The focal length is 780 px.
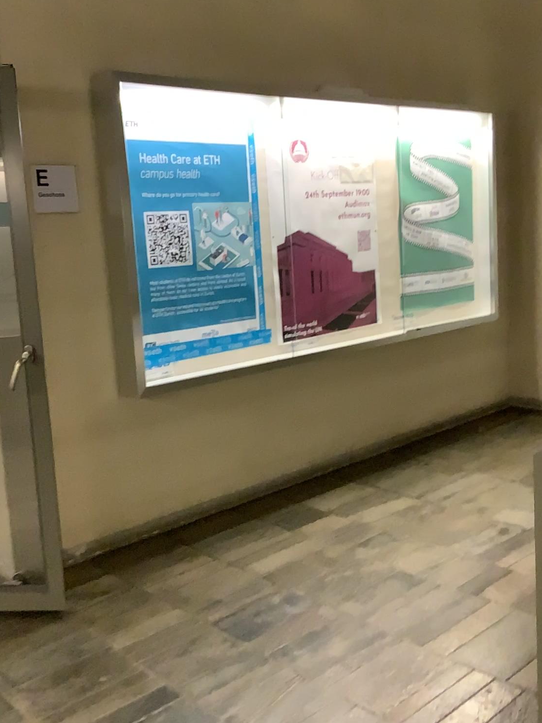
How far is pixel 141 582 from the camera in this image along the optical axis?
3.37 meters

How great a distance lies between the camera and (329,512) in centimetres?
413

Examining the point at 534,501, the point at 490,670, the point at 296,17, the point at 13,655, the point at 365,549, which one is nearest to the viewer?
the point at 534,501

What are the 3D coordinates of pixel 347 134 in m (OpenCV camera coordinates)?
(0.46, -1.35, 4.62)

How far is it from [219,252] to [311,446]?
1.35 metres

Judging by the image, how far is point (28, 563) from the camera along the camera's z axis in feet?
11.1

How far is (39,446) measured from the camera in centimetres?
304

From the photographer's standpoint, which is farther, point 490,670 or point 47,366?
point 47,366

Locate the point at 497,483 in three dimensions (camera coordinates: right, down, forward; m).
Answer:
(1.26, 0.68, 4.40)

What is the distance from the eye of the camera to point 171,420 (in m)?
3.99

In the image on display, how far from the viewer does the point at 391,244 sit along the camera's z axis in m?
4.99

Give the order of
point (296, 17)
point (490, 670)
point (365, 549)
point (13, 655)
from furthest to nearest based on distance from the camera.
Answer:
1. point (296, 17)
2. point (365, 549)
3. point (13, 655)
4. point (490, 670)

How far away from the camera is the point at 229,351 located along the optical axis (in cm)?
416

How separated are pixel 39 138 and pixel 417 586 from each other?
2.49m

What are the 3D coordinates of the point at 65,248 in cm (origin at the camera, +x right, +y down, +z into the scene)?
(-94, -51, 350)

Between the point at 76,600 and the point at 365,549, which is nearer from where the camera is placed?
the point at 76,600

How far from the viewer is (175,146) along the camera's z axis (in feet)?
12.4

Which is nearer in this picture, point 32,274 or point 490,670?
point 490,670

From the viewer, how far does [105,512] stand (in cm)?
375

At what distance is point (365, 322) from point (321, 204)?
0.82 m

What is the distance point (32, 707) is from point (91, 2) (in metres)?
2.89

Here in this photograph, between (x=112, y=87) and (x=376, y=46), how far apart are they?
1929 mm

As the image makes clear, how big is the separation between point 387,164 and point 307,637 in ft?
10.1
